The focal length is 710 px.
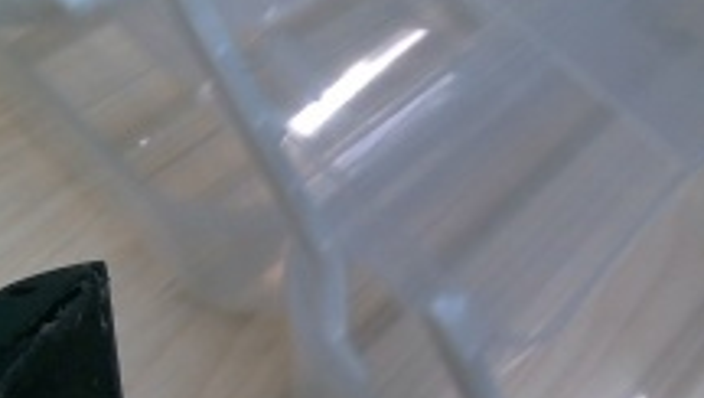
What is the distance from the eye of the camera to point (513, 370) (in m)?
0.284

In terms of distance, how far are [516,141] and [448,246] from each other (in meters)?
0.070

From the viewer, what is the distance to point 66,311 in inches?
3.17

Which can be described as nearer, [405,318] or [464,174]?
[405,318]

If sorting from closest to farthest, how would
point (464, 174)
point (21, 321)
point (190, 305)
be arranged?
point (21, 321) → point (190, 305) → point (464, 174)

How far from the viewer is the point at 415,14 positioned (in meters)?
0.372

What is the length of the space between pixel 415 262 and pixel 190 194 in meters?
0.099

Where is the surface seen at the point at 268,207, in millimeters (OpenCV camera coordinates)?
(-35, 4, 305)

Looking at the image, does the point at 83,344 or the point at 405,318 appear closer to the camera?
the point at 83,344

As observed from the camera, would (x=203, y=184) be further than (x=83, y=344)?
Yes

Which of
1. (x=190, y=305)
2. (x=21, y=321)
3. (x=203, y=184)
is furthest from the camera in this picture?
(x=203, y=184)

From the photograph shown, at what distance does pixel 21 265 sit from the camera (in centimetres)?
27.9

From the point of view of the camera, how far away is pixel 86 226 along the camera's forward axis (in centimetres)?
29.1

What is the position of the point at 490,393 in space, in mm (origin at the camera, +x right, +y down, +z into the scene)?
(56, 78, 278)

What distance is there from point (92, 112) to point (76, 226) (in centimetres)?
5.5

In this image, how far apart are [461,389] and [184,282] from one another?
0.118 metres

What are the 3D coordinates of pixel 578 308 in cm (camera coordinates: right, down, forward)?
(9.9, 4.8, 30.2)

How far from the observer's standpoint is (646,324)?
30.2 centimetres

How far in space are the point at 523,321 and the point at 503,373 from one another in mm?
26

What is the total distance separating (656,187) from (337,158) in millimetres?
158

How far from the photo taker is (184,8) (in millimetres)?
337

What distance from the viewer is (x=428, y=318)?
290mm

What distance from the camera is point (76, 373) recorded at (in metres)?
0.082
